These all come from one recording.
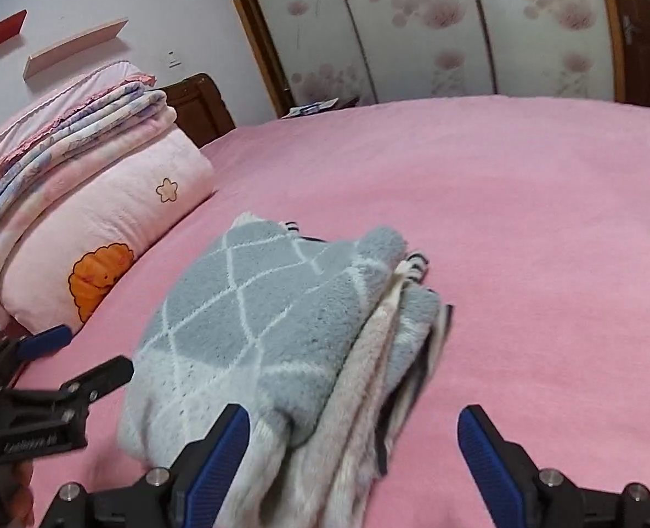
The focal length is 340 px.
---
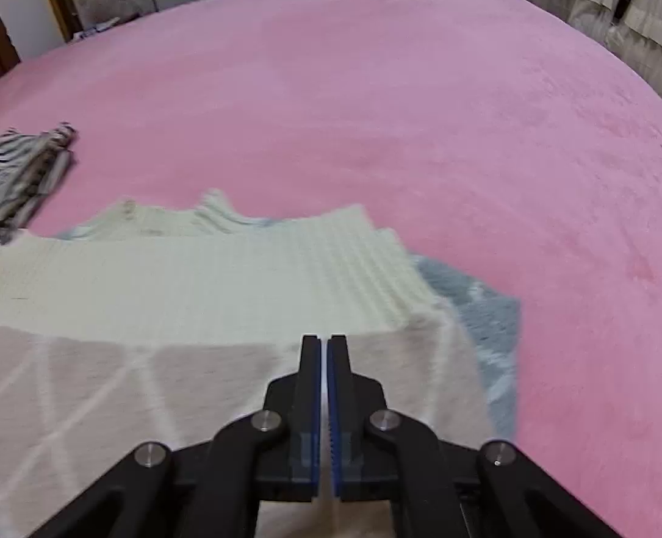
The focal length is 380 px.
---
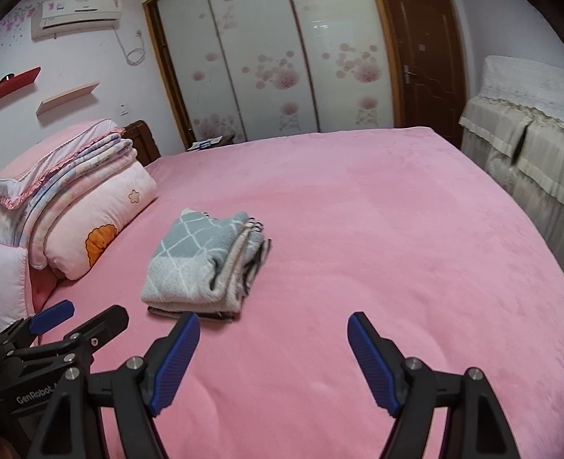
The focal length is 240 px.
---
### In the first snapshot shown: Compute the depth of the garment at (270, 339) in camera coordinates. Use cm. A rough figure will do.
Roughly 19 cm from the viewpoint.

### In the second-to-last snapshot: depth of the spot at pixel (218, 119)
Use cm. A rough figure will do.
The spot at pixel (218, 119) sits about 37 cm away.

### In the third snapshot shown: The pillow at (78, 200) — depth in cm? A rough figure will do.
Depth: 62 cm.

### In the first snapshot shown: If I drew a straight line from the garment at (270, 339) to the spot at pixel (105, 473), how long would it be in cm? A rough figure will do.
I get 28 cm.

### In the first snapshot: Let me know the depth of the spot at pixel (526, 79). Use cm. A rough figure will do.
It's 133 cm away.

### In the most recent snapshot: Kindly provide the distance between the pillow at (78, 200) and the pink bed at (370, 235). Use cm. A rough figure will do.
Straight line: 95 cm.

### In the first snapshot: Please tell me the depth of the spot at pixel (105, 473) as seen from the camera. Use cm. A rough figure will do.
Depth: 25 cm.

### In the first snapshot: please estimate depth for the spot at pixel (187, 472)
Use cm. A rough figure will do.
About 7 cm.

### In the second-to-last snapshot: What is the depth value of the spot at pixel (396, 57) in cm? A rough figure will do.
Depth: 42 cm.

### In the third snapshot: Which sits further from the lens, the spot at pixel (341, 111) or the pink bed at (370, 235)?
The farther one is the spot at pixel (341, 111).

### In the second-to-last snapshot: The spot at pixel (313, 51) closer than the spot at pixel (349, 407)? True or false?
False

